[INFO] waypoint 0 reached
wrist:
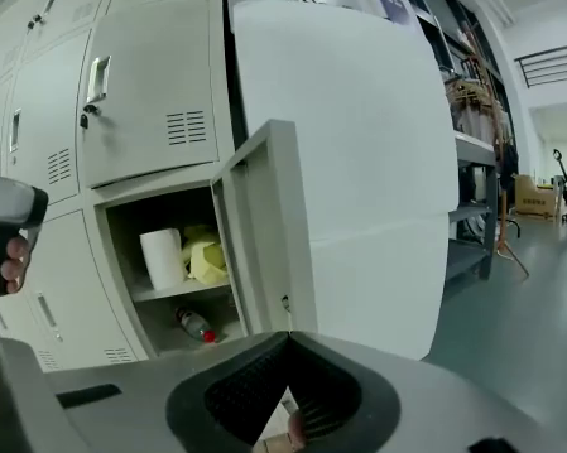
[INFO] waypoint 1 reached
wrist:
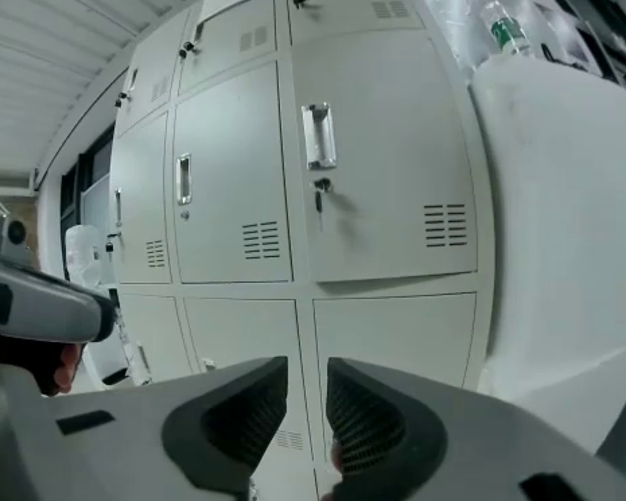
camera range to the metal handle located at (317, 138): 294 mm
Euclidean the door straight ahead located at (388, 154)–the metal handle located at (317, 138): 110 mm
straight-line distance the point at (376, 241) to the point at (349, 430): 244 mm
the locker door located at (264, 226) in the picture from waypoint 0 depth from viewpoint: 195 mm
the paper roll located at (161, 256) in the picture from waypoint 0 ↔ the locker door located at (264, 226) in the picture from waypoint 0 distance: 333 mm
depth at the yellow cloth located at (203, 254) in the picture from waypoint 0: 403 mm
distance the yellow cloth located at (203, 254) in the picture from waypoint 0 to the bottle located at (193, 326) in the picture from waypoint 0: 273 mm
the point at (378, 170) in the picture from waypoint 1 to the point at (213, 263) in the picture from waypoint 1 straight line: 338 mm
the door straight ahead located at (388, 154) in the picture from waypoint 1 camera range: 278 mm
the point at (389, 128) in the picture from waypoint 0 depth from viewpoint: 339 mm
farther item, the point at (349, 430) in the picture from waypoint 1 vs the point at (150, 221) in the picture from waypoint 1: the point at (150, 221) in the picture from waypoint 1
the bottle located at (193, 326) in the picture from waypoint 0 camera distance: 501 mm
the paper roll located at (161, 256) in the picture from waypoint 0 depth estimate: 392 mm
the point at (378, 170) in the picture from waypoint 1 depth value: 282 mm
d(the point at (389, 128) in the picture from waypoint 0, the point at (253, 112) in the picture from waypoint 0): 270 mm
